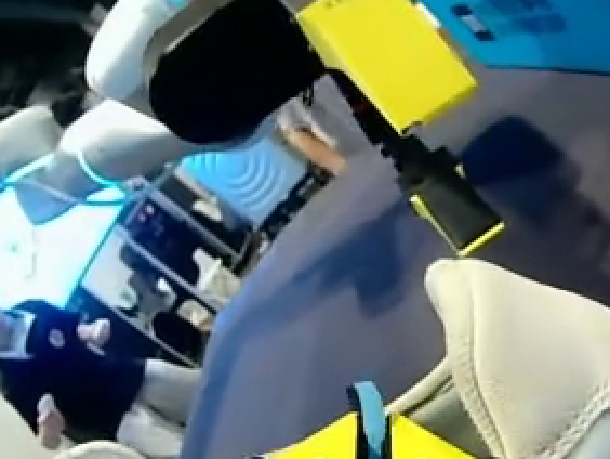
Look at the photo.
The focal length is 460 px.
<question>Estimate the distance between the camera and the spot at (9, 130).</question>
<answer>About 21.1 inches</answer>
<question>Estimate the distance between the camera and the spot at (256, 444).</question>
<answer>About 15.3 inches</answer>
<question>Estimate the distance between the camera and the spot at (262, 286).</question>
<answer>About 29.7 inches</answer>
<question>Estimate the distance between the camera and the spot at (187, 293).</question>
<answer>About 153.4 inches</answer>
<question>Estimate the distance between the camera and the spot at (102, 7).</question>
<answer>About 224.0 inches</answer>
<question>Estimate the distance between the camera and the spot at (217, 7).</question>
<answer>About 6.8 inches</answer>
